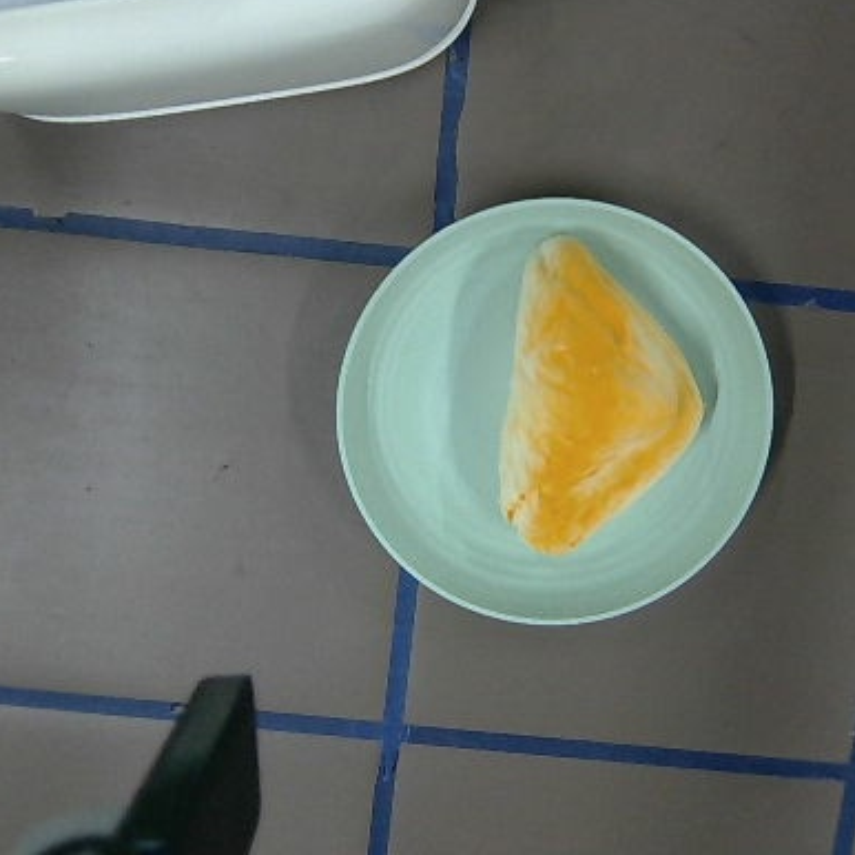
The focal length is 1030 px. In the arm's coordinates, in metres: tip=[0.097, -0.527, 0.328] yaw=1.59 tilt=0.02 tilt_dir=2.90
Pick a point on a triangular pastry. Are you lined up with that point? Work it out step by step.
Triangular pastry: pixel (608, 402)
Where the gripper would land: (501, 382)
Offset right in the picture ≈ 0.045 m
Offset up in the picture ≈ -0.003 m
Picture right, in the arm's axes = (cos(yaw), sin(yaw)) = (cos(1.59), sin(1.59)) = (-0.019, 1.000)
Picture up, in the arm's axes = (-sin(yaw), cos(yaw)) = (-1.000, -0.019)
Move = offset right · picture right + offset up · picture up = 0.045 · (-0.019, 1.000) + (-0.003) · (-1.000, -0.019) = (0.002, 0.045) m
New position = tip + move = (0.097, -0.527) + (0.002, 0.045) = (0.099, -0.482) m
Distance to move = √(0.002² + 0.045²) = 0.045 m
Lined up (within 0.02 m)? 0.045 ≥ 0.02, so no
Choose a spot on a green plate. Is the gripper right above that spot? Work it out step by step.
Green plate: pixel (424, 379)
Where the gripper would land: (501, 382)
Offset right in the picture ≈ -0.036 m
Offset up in the picture ≈ 0.003 m
Picture right, in the arm's axes = (cos(yaw), sin(yaw)) = (cos(1.59), sin(1.59)) = (-0.019, 1.000)
Picture up, in the arm's axes = (-sin(yaw), cos(yaw)) = (-1.000, -0.019)
Move = offset right · picture right + offset up · picture up = -0.036 · (-0.019, 1.000) + 0.003 · (-1.000, -0.019) = (-0.002, -0.036) m
New position = tip + move = (0.097, -0.527) + (-0.002, -0.036) = (0.095, -0.563) m
Distance to move = √((-0.002)² + (-0.036)²) = 0.036 m
Lined up (within 0.02 m)? 0.036 ≥ 0.02, so no
